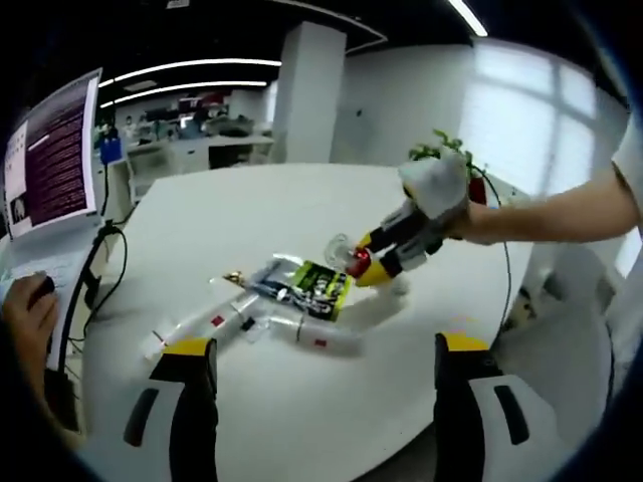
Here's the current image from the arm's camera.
Could you work out the distance between point <495, 325> and point <467, 223>? Answer in centimeters. No need to be exact. Number only.

27

Point <419, 140> from point <287, 329>, distance? Answer in centimeters. No need to be exact. Number only.

294

How far is point <388, 121> from where the picture was taken? Answer in centimeters. No need to be exact. Number only.

276

Estimate how far from the lens point <287, 329> is. Answer in centimeters. No need to be exact. Number only.

26

How much farther away does point <331, 123> sit than point <419, 140>? Answer in centimeters. No need to be exact. Number only.

39

